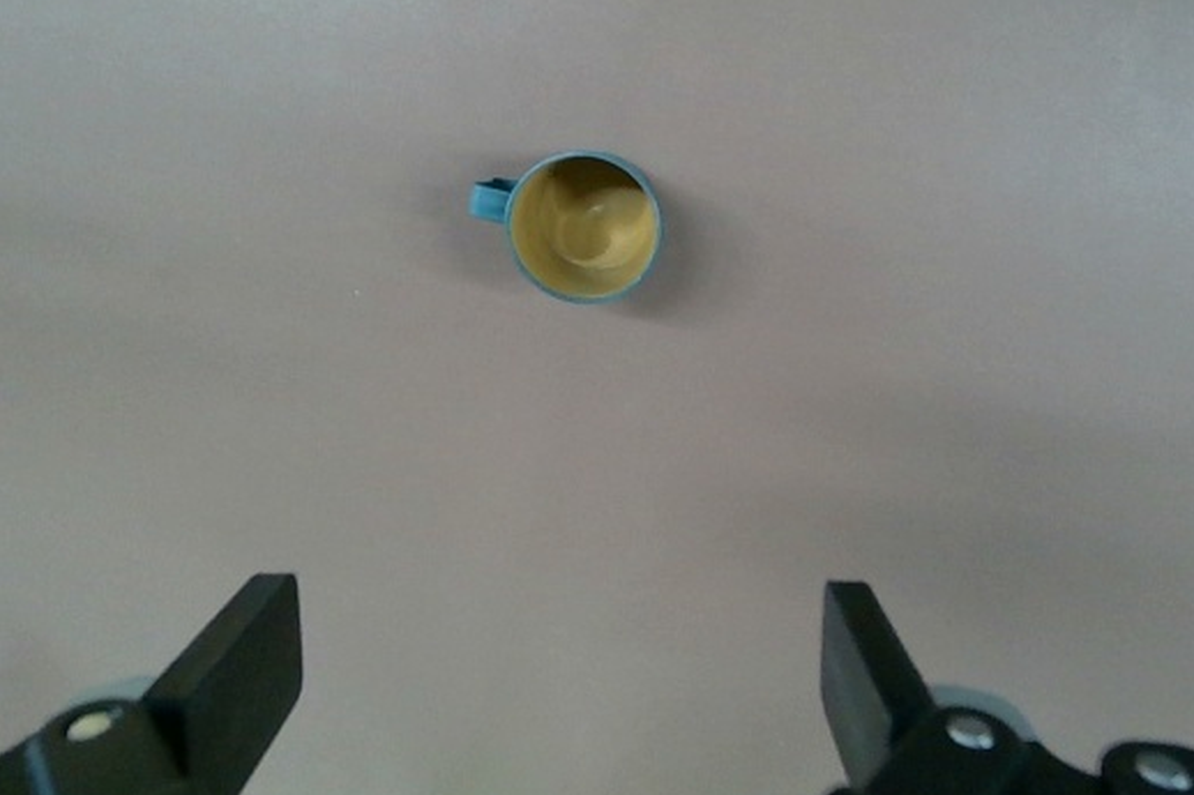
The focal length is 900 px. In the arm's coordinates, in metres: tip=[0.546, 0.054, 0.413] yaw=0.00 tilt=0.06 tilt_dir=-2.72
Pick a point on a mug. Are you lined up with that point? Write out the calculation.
Mug: at (584, 220)
Spot straight below the gripper: (639, 278)
Gap right in the image ~ -0.034 m
Gap up in the image ~ 0.038 m
Image right, in the arm's axes = (cos(yaw), sin(yaw)) = (cos(0.00), sin(0.00)) = (1.000, 0.000)
Image up, in the arm's axes = (-sin(yaw), cos(yaw)) = (0.000, 1.000)
Move = gap right * image right + gap up * image up = -0.034 * (1.000, 0.000) + 0.038 * (0.000, 1.000) = (-0.034, 0.038) m
New position = tip + move = (0.546, 0.054) + (-0.034, 0.038) = (0.512, 0.092) m
Distance to move = sqrt((-0.034)**2 + 0.038**2) = 0.051 m
Lined up (within 0.02 m)? 0.051 >= 0.02, so no
